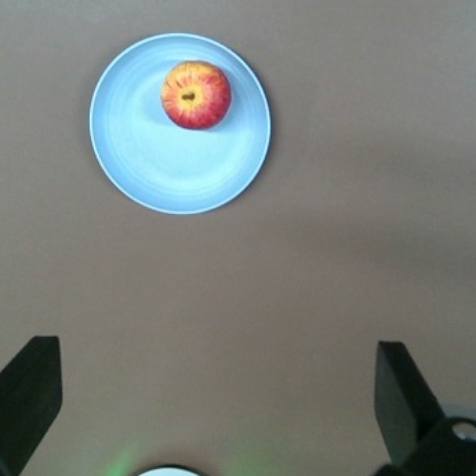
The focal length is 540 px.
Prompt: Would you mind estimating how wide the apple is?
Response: Around 72 millimetres across.

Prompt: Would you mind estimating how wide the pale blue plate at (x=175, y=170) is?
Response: Around 199 millimetres across.

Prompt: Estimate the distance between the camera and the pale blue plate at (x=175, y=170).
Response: 615 millimetres from the camera.

